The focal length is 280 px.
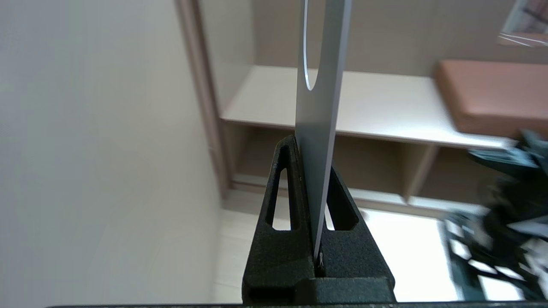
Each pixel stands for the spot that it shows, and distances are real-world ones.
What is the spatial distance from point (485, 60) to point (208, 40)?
1.064 metres

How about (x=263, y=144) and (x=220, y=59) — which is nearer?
(x=220, y=59)

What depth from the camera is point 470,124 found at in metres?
0.890

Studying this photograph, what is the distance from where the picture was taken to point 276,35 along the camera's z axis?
3.900ft

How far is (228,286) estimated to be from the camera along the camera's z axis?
95.5 cm

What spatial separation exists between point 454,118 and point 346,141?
0.498 meters

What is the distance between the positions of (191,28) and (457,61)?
3.283 ft

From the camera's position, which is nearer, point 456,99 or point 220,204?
point 456,99

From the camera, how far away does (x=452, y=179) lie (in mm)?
1201

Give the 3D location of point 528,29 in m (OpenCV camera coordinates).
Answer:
(0.922, -0.462, 0.993)

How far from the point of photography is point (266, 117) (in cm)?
102.7

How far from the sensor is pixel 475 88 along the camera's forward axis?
95.3cm

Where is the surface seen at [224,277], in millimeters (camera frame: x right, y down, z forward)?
(-175, 426, 976)

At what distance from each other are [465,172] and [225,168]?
1060mm

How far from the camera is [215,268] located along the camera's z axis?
3.268ft

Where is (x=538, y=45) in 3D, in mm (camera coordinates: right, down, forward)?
(982, -415, 1018)

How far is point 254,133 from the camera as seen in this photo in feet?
4.593

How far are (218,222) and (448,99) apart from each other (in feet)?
3.174

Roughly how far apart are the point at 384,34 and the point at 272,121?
1.884 feet

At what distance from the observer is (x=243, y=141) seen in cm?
126.2
